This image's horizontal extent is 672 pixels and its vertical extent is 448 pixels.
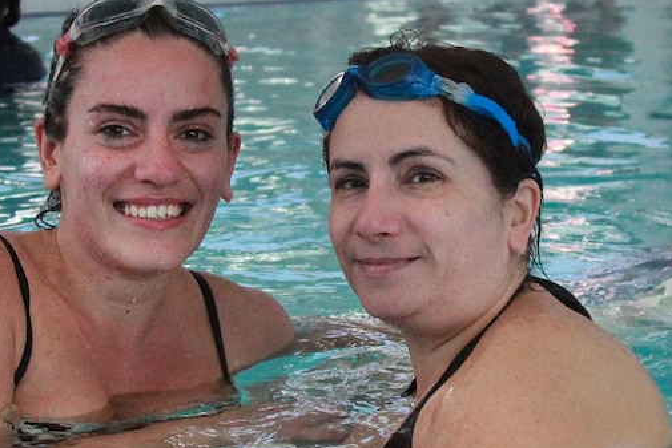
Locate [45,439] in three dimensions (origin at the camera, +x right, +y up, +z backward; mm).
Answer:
(-596, -444, -2933)

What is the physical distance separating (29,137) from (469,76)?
220 inches

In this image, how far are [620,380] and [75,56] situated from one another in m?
1.31

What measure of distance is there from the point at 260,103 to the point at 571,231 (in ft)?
11.3

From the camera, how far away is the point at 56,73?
302 centimetres

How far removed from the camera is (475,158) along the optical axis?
2.42 metres

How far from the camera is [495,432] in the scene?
2.24 metres

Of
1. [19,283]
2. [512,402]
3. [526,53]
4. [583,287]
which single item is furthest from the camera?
[526,53]

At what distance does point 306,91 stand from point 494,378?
23.6ft

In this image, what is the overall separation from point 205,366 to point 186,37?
2.81 ft

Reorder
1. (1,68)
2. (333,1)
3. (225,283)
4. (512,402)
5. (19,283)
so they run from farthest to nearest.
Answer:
(333,1), (1,68), (225,283), (19,283), (512,402)

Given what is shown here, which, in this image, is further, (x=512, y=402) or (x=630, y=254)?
(x=630, y=254)

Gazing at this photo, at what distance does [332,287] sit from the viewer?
5.08m

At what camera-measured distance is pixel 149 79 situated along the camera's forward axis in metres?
2.89

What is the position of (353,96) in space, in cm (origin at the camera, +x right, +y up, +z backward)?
(3, 22, -250)

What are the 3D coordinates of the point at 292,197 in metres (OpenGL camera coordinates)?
(-0.20, 0.12, -6.39)

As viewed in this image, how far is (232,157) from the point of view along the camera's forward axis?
10.1 feet

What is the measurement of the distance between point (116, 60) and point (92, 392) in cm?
73

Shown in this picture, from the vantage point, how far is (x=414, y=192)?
2406 mm

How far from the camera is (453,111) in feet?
7.91

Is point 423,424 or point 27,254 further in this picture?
point 27,254

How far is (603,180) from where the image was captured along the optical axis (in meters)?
6.78

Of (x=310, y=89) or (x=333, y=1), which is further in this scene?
(x=333, y=1)
